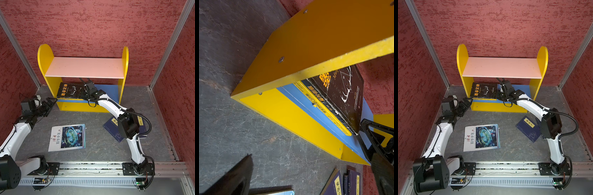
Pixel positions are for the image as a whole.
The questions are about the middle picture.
the yellow book @ (320,105) ahead of fingertips along the gripper's pointing direction (mm) = 108
the yellow book @ (320,105) left-right relation to gripper = right
